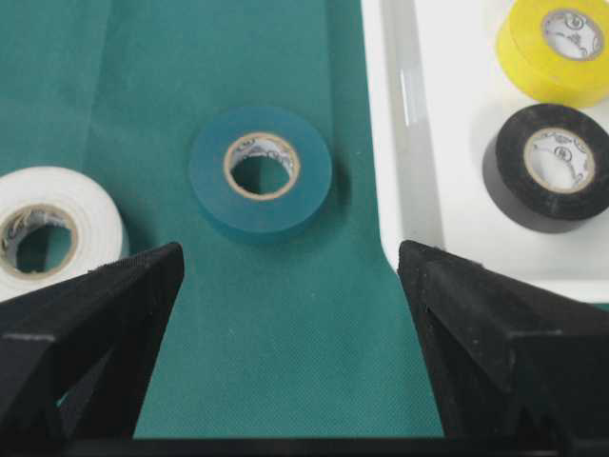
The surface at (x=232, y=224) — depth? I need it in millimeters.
I'd estimate 291 millimeters.

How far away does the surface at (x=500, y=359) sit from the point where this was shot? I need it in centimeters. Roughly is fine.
I'd say 9 centimeters.

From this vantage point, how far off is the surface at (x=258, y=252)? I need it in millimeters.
It's roughly 304 millimeters from the lens.

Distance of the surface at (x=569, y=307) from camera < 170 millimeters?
yes

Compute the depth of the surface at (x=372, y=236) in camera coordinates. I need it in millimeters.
Roughly 312 millimeters.

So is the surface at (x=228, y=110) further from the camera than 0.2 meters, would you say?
yes

